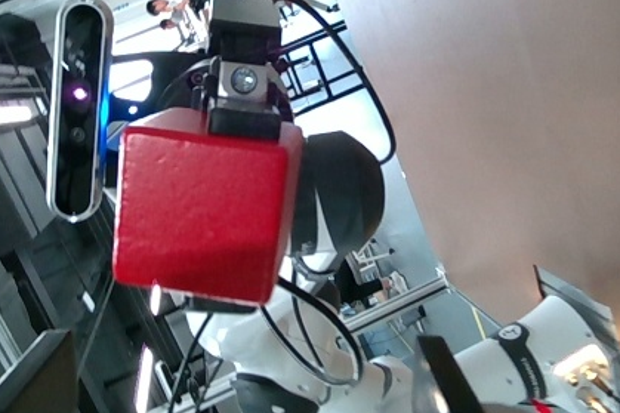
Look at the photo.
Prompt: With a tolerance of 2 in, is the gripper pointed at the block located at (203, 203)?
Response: Yes.

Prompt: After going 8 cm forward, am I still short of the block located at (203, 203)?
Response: No.

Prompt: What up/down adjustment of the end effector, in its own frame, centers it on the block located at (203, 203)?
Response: 1.3 in up.

